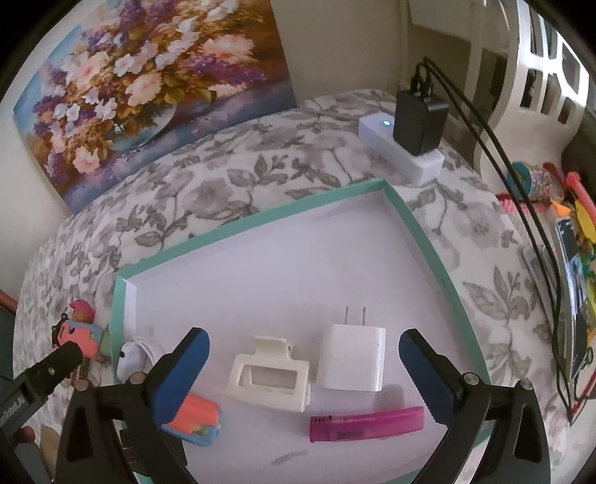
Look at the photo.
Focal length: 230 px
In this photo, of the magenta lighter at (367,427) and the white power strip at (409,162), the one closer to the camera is the magenta lighter.
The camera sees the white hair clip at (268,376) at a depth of 0.142m.
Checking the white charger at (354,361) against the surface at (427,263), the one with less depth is the white charger at (354,361).
